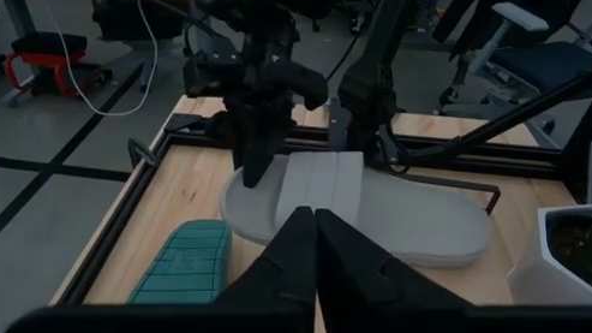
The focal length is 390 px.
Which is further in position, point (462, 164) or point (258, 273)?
point (462, 164)

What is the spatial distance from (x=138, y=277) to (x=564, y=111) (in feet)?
9.348

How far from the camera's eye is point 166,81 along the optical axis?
3007mm

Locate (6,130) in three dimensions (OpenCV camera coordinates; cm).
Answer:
(-187.6, -23.3, 239.9)

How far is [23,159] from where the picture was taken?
2.178 metres

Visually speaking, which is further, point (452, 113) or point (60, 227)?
point (452, 113)

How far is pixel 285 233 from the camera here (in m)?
0.087

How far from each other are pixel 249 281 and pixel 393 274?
0.082 feet

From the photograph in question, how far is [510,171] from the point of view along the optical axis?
725mm

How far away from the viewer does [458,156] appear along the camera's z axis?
29.21 inches

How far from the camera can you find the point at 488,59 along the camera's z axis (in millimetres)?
2087

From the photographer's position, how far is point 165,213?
60.9cm

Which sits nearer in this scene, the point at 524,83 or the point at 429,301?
the point at 429,301

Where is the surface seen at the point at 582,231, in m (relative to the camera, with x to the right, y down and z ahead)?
(0.321, 0.073, 0.449)

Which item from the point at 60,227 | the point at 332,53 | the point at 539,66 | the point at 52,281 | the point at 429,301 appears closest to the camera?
the point at 429,301

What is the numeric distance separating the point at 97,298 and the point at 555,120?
109.42 inches

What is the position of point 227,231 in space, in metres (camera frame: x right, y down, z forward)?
(-0.094, 0.088, 0.524)

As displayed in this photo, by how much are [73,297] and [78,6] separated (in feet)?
13.113

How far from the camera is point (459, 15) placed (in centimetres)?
221.8

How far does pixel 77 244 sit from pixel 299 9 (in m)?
1.659

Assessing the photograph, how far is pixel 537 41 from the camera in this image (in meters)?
2.085

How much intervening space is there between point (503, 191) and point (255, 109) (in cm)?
51.3

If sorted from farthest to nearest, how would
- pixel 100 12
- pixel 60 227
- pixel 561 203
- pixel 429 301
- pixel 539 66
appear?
pixel 100 12, pixel 539 66, pixel 60 227, pixel 561 203, pixel 429 301
